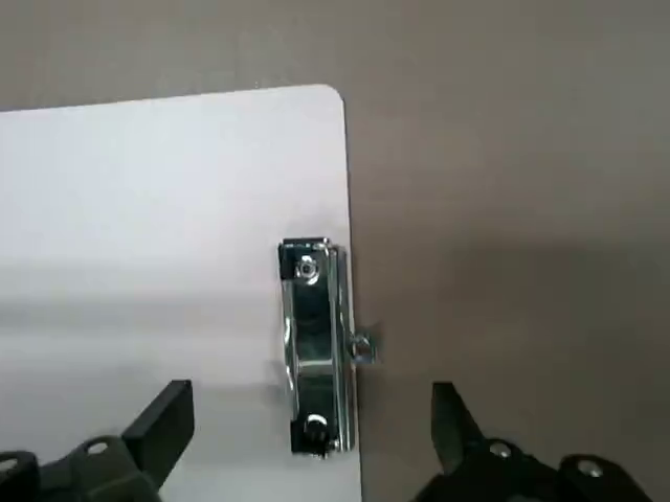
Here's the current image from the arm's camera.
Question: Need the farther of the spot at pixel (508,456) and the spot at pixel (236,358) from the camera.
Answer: The spot at pixel (236,358).

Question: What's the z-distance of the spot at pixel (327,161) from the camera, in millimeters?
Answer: 168 mm.

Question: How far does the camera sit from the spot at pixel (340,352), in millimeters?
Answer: 168 mm.

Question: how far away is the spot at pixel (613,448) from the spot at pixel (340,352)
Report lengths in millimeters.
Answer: 125 mm.

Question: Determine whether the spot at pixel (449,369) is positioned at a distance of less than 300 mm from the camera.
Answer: Yes.

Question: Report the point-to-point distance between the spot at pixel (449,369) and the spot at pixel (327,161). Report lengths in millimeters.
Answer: 103 mm.

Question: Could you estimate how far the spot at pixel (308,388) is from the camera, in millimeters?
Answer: 171 mm.

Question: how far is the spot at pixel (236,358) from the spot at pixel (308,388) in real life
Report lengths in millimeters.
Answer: 38 mm.

